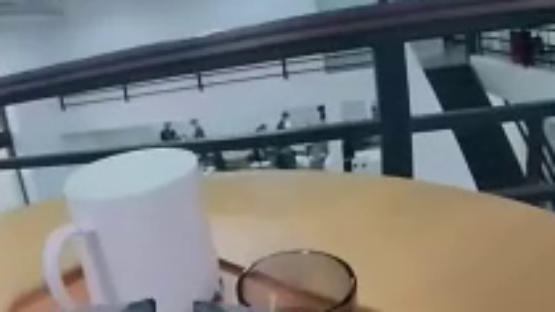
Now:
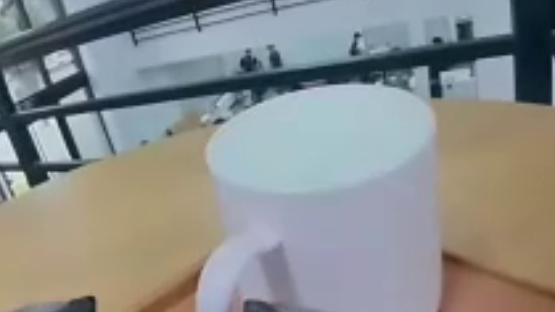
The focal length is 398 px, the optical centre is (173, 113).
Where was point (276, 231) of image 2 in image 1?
[97, 222]
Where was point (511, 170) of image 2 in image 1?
[344, 225]
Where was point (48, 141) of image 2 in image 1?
out of view
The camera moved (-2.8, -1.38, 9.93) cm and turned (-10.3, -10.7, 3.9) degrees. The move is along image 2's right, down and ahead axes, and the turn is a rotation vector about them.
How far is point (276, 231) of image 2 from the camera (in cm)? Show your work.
In image 1: (97, 222)
Lens distortion: small
Corrected for the turn = (97, 222) rotated by (10.3, 10.7, -3.9) degrees = (178, 149)
Shift in x = 178 - 276 = -98 px
Pixels from centre = 178 - 173 = 5 px
Depth = (focal length * move right - pixels from centre * move ahead) / shift = (398 * (-2.8) - 5 * 9.93) / (-98) = (-1114.4 - 49.65) / (-98) = -1164.05 / (-98) = 11.9 cm
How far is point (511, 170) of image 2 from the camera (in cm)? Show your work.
In image 1: (344, 225)
Lens distortion: too large to triangulate
Estimated depth ≈ 29.5 cm
